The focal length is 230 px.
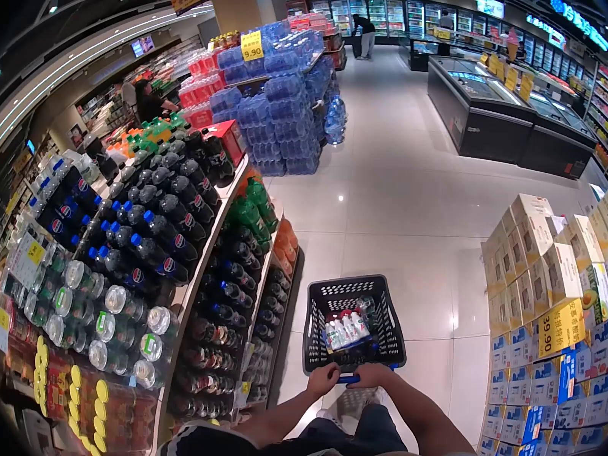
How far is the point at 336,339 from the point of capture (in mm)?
1007

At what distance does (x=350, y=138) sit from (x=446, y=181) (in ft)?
3.795

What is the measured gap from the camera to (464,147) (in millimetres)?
1904

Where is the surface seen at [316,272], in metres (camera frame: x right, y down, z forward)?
(0.085, 0.306, 1.583)

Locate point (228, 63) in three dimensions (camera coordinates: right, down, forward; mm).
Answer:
(-734, -1541, 1715)

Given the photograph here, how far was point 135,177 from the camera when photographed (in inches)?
26.99

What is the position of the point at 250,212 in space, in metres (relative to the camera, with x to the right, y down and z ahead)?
(-0.246, -0.070, 1.060)

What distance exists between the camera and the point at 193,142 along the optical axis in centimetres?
83.0

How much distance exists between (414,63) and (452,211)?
4091 mm

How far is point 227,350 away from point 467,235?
1775 mm

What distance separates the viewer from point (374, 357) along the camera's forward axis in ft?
3.367

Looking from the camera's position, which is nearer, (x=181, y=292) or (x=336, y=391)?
(x=181, y=292)

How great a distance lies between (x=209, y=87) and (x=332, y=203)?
1.599 meters

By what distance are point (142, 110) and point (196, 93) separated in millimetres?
679

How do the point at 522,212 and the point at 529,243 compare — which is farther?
the point at 522,212

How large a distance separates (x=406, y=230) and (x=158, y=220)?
1.614 metres

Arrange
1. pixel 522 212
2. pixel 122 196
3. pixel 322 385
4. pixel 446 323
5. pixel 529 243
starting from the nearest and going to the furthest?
1. pixel 322 385
2. pixel 122 196
3. pixel 529 243
4. pixel 522 212
5. pixel 446 323

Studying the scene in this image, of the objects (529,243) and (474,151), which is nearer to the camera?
(529,243)

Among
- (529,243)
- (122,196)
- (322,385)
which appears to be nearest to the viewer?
(322,385)

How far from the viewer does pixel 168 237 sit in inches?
24.53

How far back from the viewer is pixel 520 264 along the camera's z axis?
848 mm

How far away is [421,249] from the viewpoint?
1.560 m

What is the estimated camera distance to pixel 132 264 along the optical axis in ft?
1.819
